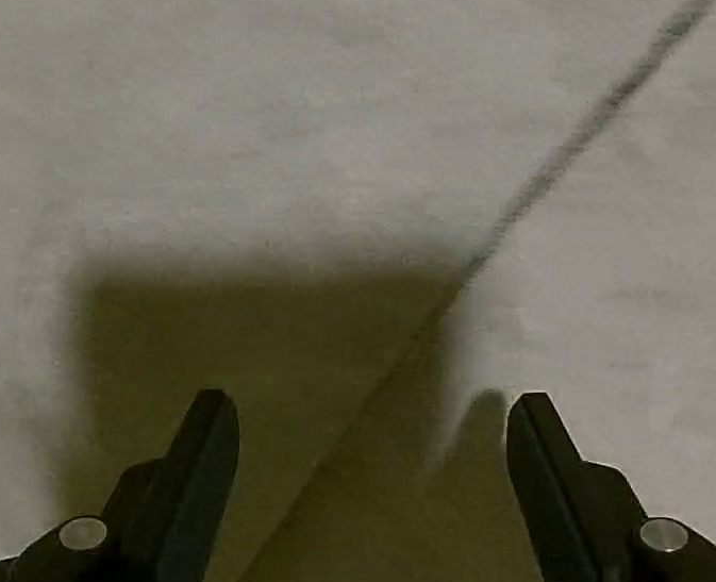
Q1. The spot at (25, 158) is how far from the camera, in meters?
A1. 0.164

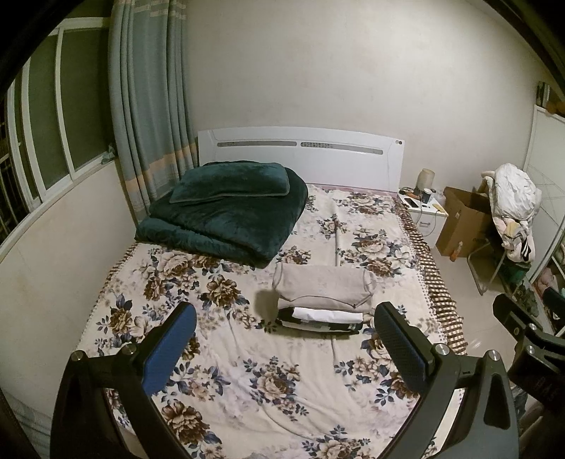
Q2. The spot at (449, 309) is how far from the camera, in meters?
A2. 0.682

